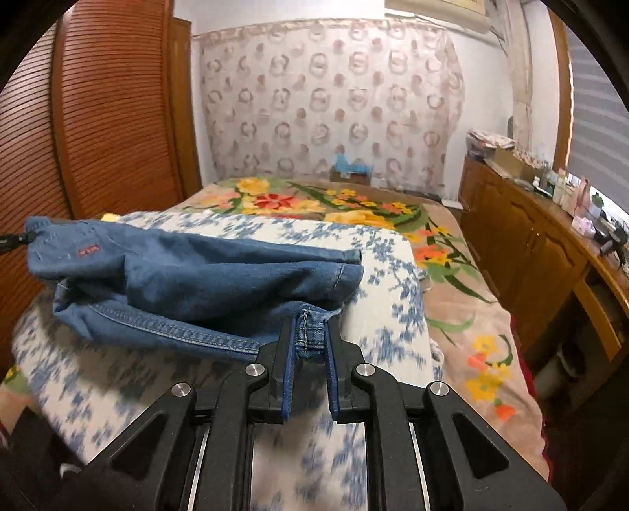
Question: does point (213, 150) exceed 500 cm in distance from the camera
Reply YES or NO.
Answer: NO

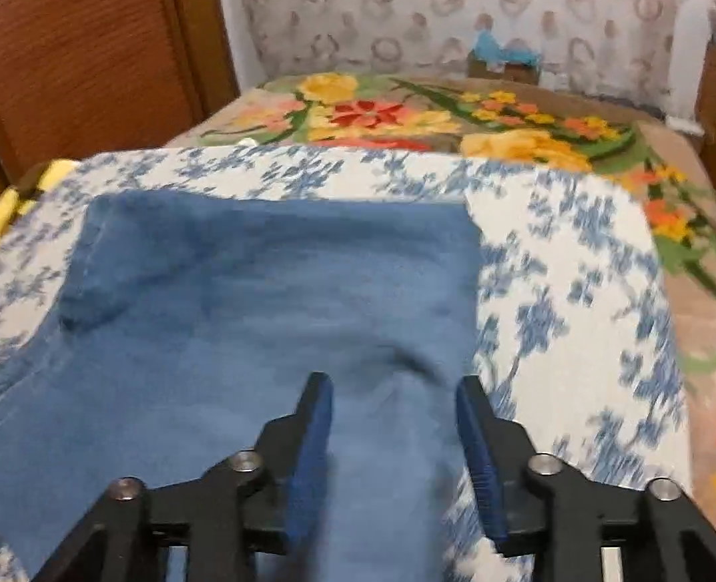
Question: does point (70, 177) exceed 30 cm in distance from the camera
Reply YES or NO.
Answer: YES

